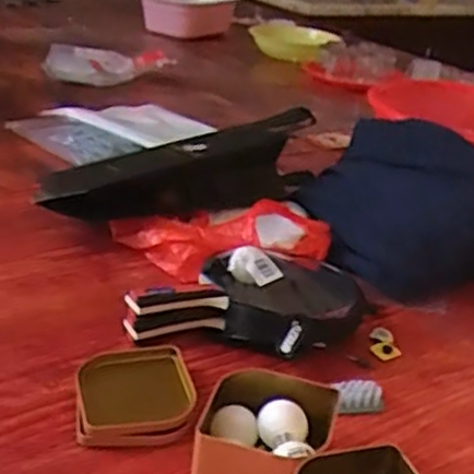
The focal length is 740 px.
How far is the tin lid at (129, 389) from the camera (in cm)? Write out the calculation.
Endpoints: (76, 395), (197, 395)
Real size ≈ 10.7 cm
Size in the image = 197 - 76 = 121 px
Distance from the camera = focal length · real size / size in the image = 740 · 10.7 / 121 = 65.4 cm
